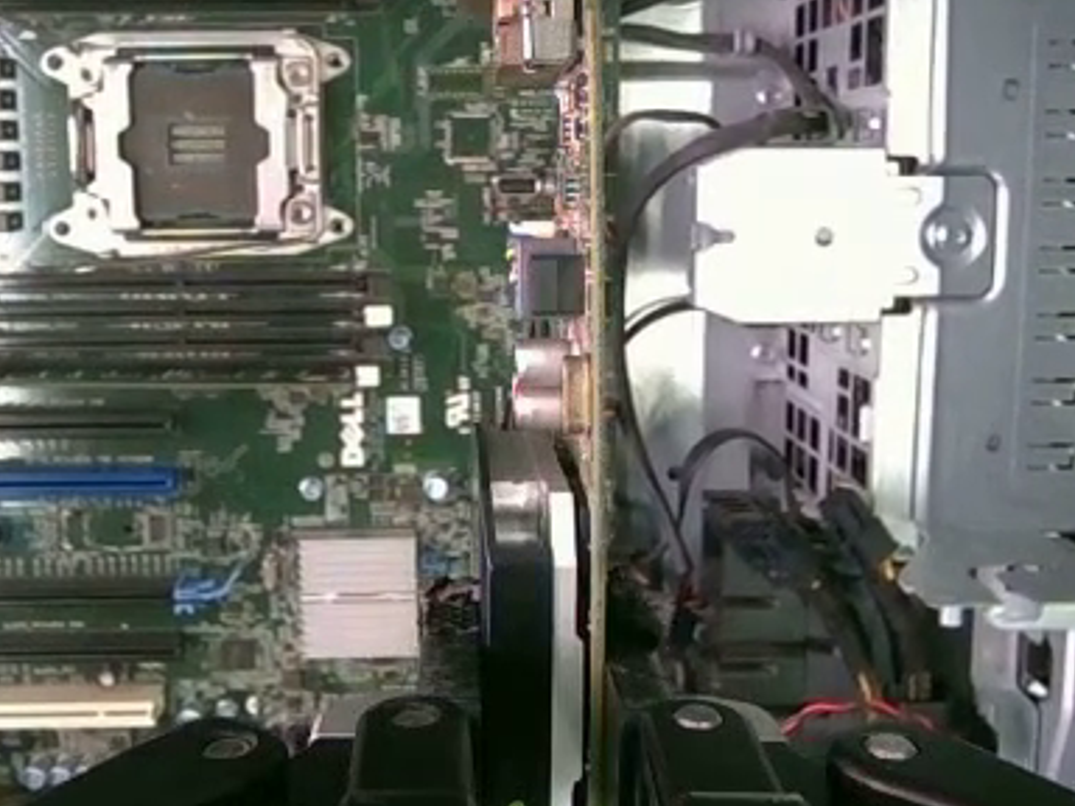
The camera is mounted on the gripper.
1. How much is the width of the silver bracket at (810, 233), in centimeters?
5 centimeters
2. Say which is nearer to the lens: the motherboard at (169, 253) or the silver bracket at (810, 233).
The silver bracket
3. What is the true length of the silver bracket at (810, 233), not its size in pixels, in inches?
3 inches
